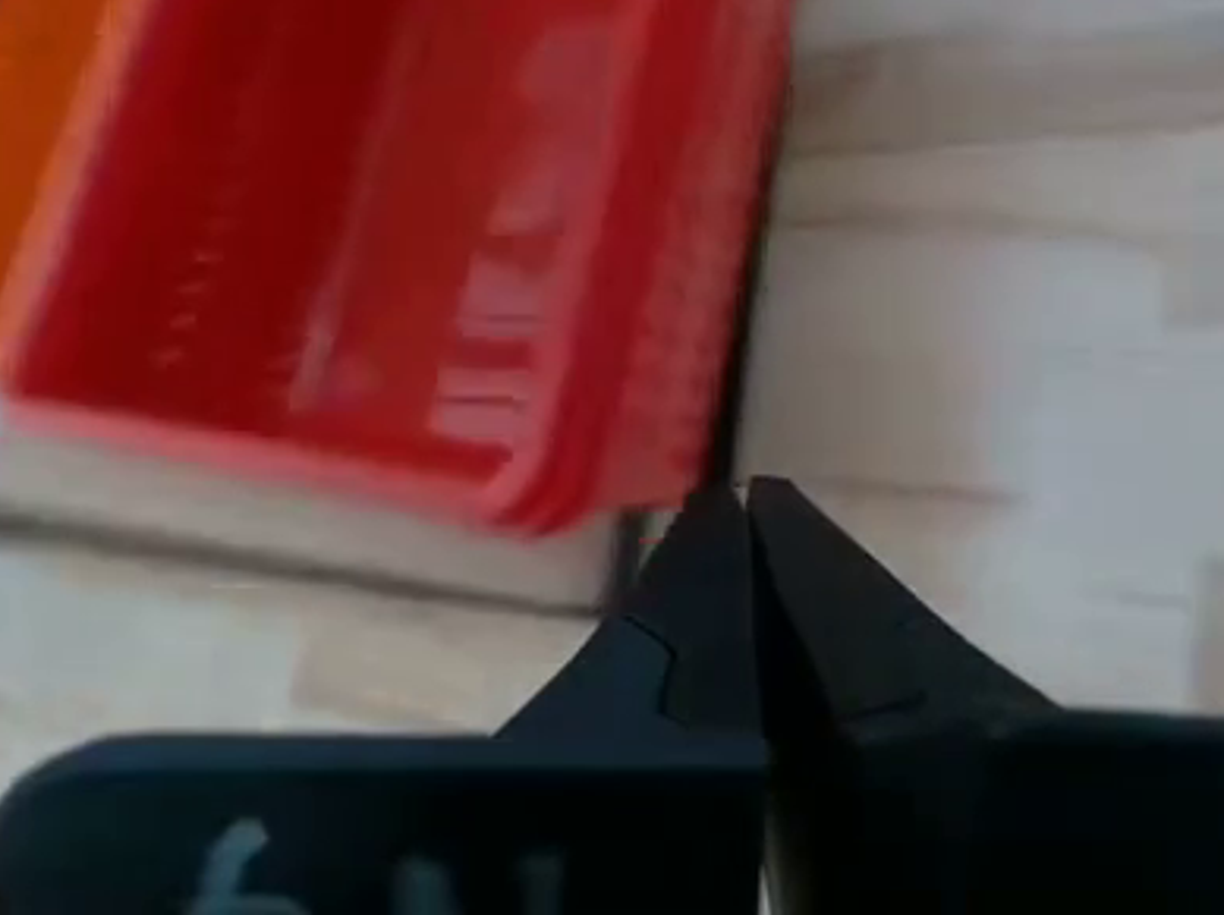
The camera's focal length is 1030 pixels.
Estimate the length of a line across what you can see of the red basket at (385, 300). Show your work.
True size ≈ 14.5 cm
Edges: (137, 45), (756, 179)
Size in pixels = √((756 − 137)² + (179 − 45)²) = 633 px
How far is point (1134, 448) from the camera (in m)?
0.20
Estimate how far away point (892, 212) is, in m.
0.24
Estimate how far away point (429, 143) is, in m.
0.29
